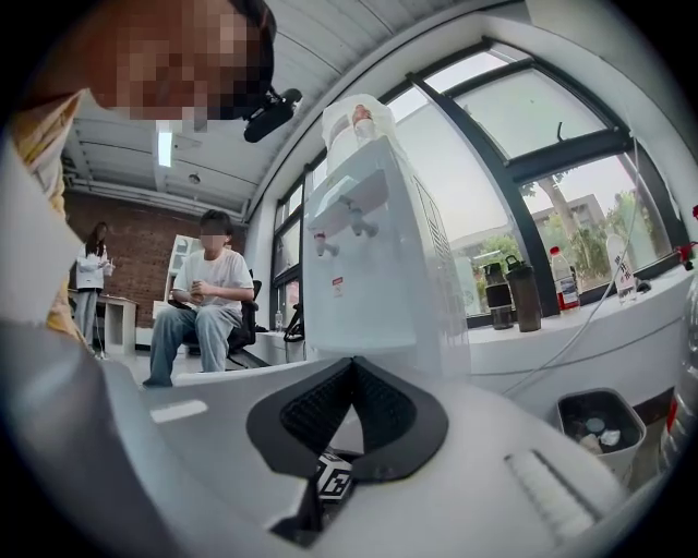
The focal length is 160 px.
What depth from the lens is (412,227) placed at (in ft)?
0.690

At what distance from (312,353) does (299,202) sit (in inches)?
90.87

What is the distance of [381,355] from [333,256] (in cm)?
23.2

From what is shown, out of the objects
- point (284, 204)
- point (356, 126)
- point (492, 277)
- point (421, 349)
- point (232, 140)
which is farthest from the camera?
point (284, 204)

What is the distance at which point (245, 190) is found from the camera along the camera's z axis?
2562mm

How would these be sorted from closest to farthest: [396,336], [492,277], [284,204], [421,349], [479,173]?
[421,349], [396,336], [492,277], [479,173], [284,204]

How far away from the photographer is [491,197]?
59.7cm

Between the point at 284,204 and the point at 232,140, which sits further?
the point at 284,204

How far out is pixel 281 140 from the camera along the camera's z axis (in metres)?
1.798

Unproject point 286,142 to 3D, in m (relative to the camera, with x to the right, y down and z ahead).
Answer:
(-0.840, -1.776, 1.738)

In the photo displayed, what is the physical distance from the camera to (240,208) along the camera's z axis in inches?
118.24

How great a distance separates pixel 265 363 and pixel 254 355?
1.373ft

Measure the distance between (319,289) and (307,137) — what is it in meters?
2.133

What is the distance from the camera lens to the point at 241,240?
2985 millimetres

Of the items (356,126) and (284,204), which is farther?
(284,204)

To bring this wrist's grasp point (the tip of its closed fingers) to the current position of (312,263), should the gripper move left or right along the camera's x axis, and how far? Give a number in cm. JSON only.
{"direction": "left", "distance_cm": 8.4}

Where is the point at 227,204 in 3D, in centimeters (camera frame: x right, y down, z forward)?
(-252.6, -149.0, 277.6)

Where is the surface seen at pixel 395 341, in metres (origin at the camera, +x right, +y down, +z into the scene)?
(0.064, 0.092, 0.218)

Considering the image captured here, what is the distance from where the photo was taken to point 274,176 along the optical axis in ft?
7.139

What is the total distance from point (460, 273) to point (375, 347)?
27.86 inches

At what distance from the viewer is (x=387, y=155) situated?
25.1 centimetres

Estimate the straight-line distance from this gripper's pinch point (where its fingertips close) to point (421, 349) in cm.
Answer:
12.3

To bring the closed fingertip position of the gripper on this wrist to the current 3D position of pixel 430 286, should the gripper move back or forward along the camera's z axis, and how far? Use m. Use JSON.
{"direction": "forward", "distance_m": 0.080}

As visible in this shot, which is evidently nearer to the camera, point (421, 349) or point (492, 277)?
point (421, 349)

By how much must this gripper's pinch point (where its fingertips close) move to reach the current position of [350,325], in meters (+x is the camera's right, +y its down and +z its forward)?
(0.008, 0.038, 0.192)

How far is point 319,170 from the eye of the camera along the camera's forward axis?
1.918m

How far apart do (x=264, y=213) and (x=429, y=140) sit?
8.083 feet
